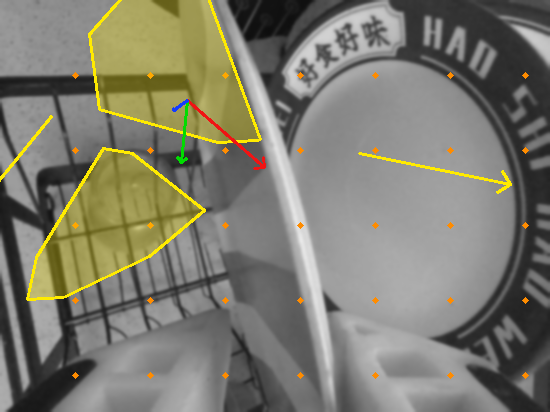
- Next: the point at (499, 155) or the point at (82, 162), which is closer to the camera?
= point at (499, 155)
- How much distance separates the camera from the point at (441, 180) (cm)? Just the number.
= 14.8
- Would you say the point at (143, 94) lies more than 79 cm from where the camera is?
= nope
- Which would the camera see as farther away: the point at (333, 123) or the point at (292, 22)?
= point at (292, 22)
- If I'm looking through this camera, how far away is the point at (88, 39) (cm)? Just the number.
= 42.2
